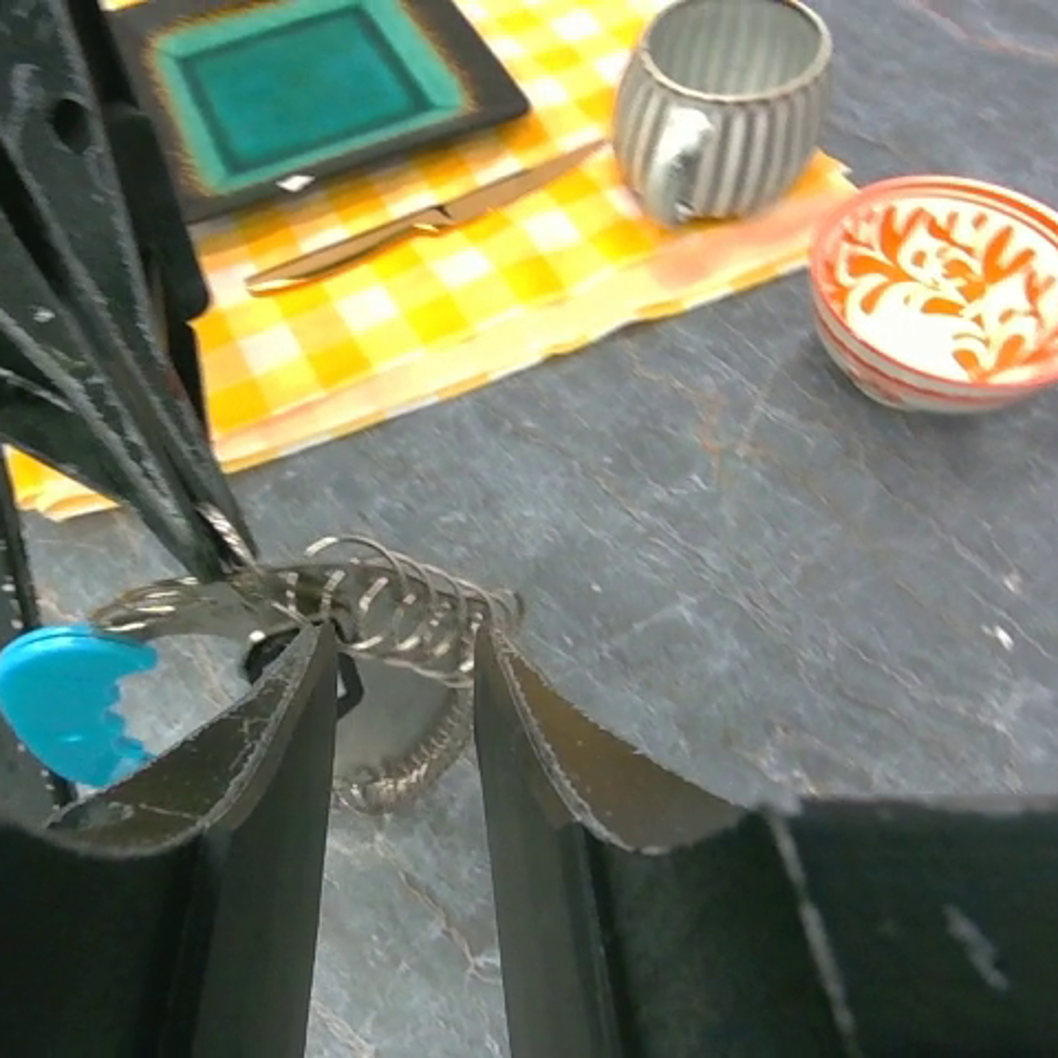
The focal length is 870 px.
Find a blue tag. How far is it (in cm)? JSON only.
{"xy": [56, 677], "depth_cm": 18.6}
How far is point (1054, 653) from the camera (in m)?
0.325
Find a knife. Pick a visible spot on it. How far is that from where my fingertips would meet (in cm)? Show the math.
Where the fingertips would meet: pixel (405, 651), depth ≈ 14.9 cm
Knife: pixel (437, 219), depth ≈ 45.5 cm
Ahead = object depth - fingertip depth = 45.5 - 14.9 = 30.6 cm
Right of the fingertips ≈ 1.3 cm
Down from the fingertips ≈ -18.5 cm
Total distance = √(ahead² + right² + down²) = √(30.6² + 1.3² + (-18.5)²) = 35.8 cm
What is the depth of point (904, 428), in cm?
37.8
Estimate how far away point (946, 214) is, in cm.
37.5
